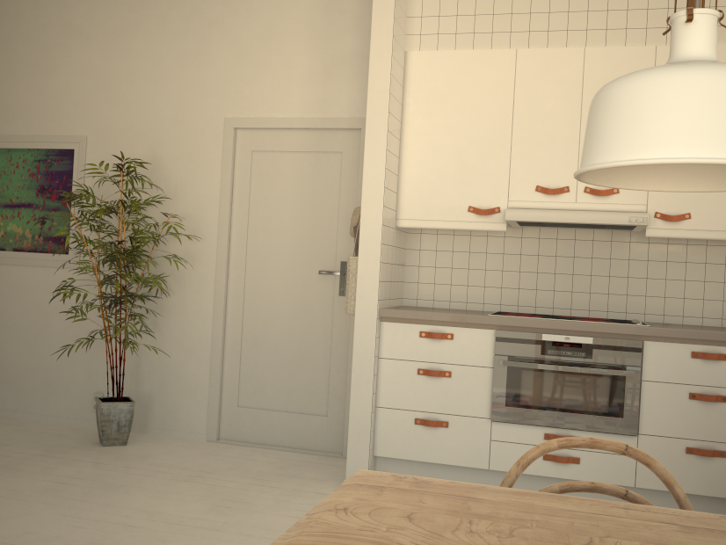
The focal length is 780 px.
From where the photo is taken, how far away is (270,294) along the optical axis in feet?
15.8

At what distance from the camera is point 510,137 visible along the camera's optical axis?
4.09m

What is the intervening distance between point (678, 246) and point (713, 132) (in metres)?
3.71

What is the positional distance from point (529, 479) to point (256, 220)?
7.35ft

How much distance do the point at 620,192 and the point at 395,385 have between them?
59.1 inches

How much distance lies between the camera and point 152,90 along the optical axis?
5.02 m

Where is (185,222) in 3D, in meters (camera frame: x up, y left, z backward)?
(0.32, 1.13, -4.94)

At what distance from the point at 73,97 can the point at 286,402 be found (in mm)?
2473

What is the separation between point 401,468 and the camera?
404 centimetres

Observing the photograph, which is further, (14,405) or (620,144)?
(14,405)

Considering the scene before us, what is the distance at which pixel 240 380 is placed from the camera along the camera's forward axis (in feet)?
16.0

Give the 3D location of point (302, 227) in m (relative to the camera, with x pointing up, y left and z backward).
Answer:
(0.28, 0.37, -4.77)

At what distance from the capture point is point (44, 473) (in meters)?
3.95

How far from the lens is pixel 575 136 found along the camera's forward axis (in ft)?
13.1

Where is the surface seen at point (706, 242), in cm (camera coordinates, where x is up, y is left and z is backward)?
(16, -182, -414)

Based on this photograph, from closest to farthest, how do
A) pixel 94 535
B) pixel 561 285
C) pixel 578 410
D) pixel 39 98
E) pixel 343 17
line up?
pixel 94 535, pixel 578 410, pixel 561 285, pixel 343 17, pixel 39 98

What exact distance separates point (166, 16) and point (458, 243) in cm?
239

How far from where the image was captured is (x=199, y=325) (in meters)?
4.90

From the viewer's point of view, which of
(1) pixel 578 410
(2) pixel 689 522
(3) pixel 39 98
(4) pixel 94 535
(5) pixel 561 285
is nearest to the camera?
(2) pixel 689 522

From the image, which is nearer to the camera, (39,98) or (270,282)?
(270,282)

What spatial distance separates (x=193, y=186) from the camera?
16.2 feet

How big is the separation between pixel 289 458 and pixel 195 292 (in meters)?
1.20

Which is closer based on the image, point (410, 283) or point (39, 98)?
point (410, 283)
